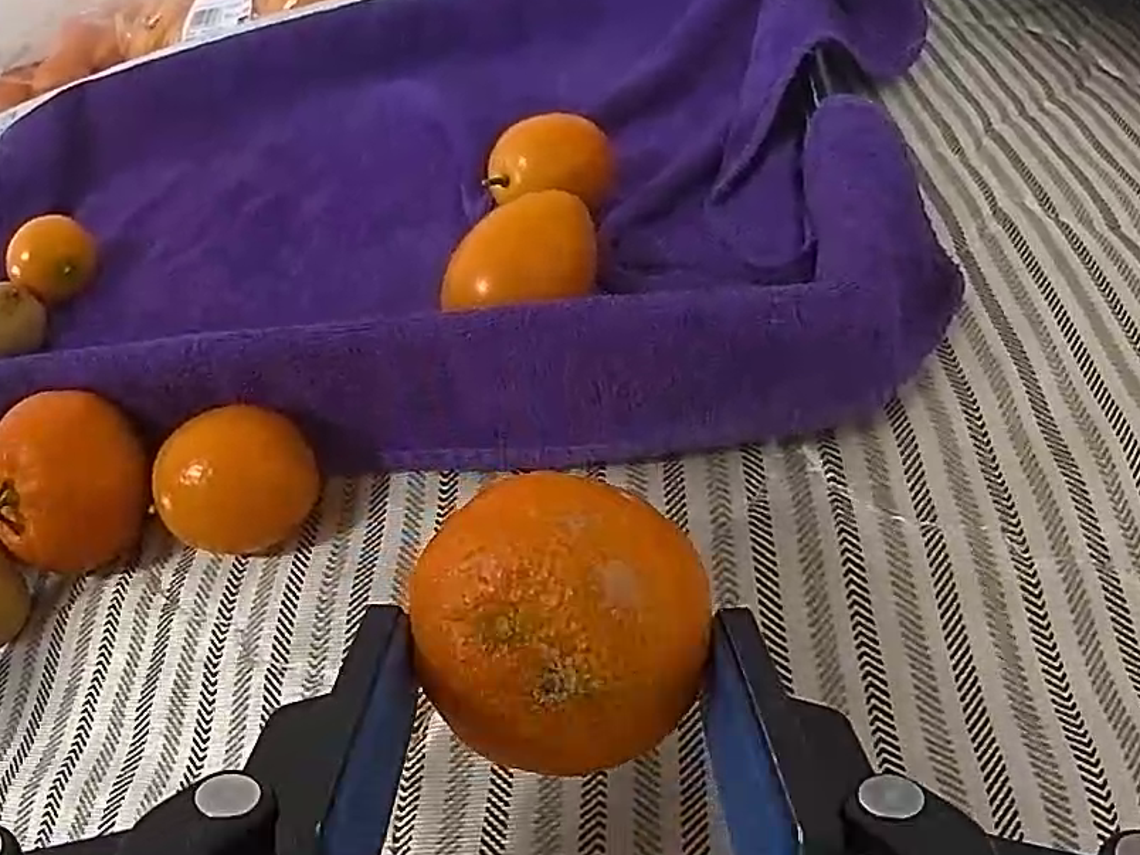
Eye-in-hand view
Input: Jaw opening for the large orange seen at 560,617?
Output: about 1.5 inches
Input: Camera-wise, the large orange seen at 560,617 or the purple towel, which is closer?
Output: the large orange
Input: So how far is the purple towel seen at 277,187 from the large orange seen at 560,617?
Output: about 9.1 inches
